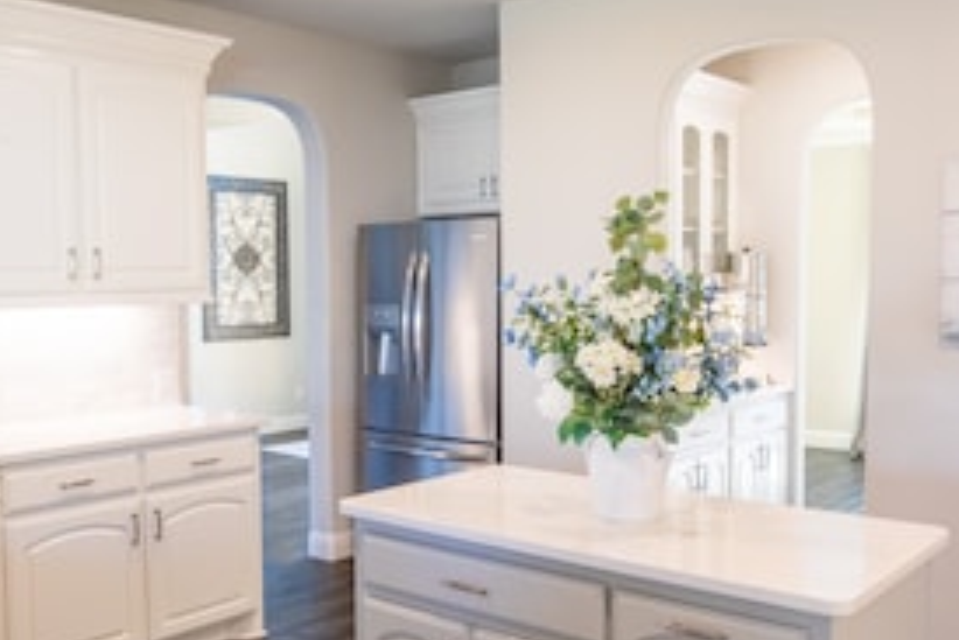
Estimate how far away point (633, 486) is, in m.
2.303
